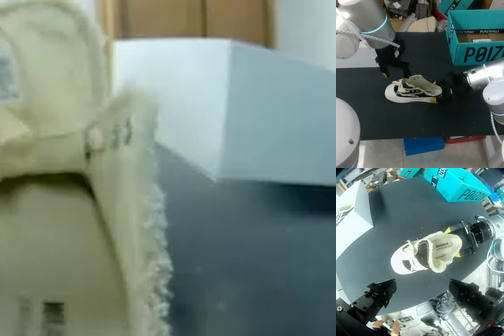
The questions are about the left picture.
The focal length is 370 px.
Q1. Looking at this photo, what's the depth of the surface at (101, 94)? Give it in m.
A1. 0.17

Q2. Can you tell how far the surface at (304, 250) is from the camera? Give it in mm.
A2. 260

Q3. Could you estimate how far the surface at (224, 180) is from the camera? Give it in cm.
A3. 38

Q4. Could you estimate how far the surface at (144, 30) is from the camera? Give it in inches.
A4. 55

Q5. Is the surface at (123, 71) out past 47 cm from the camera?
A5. yep

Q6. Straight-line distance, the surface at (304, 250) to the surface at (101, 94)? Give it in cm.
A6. 19

